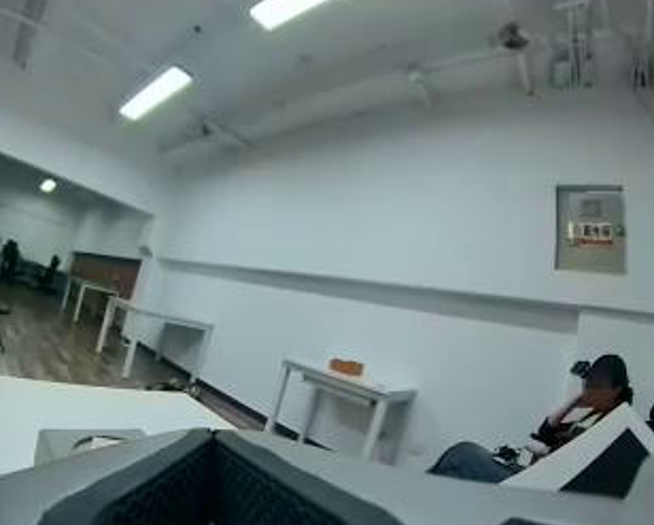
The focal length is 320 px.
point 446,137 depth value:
260.0 cm.
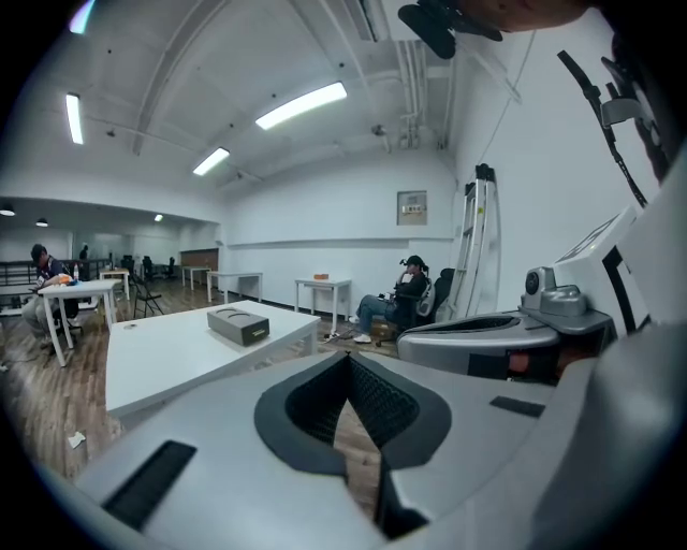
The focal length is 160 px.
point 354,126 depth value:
208.9 cm.
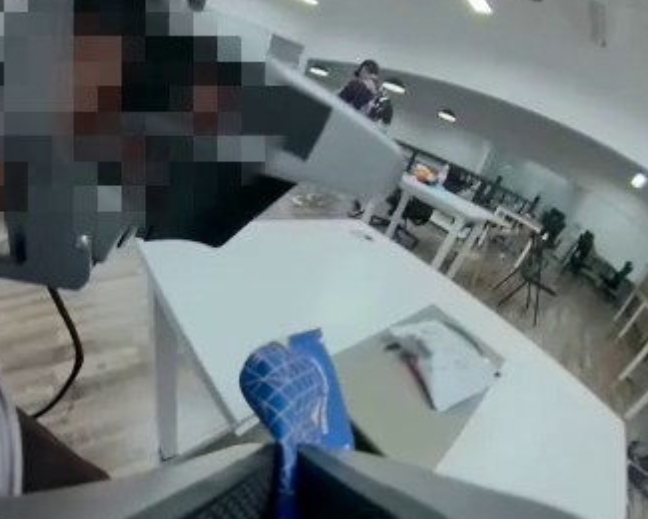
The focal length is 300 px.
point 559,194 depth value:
437.6 cm.
